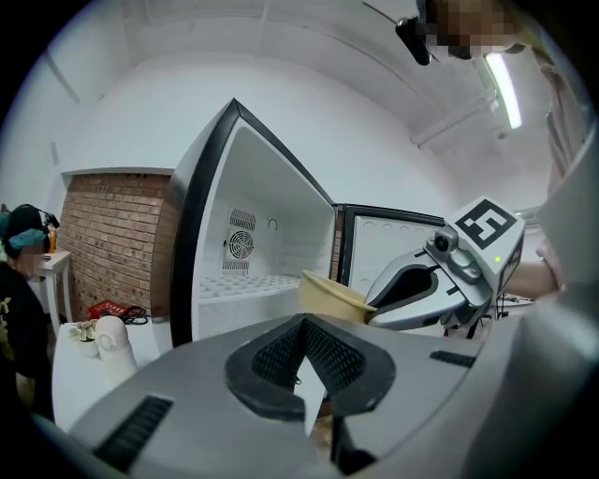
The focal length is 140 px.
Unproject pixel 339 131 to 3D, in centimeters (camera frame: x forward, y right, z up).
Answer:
(96.4, 31.6, 88.7)

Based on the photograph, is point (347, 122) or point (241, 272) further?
point (347, 122)

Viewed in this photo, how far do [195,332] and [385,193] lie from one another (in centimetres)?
130.7

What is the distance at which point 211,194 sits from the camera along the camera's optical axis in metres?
0.131

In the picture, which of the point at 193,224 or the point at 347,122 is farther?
the point at 347,122

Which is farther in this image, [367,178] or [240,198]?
[367,178]

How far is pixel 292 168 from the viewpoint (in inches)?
9.67

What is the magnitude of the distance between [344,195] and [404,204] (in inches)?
25.56

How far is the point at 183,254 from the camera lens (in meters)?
0.112

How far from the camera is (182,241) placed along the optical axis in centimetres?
11.1

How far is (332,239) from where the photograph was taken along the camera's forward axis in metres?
0.437

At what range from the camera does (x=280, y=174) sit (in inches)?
10.44

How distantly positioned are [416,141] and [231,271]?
96.26 inches

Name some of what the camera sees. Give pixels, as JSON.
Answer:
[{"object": "bystander", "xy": [20, 324]}]

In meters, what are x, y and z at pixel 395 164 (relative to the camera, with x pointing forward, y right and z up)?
(1.113, 0.914, 0.730)

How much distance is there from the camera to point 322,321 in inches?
3.81

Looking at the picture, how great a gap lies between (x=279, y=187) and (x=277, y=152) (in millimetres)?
116

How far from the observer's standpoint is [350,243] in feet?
1.353
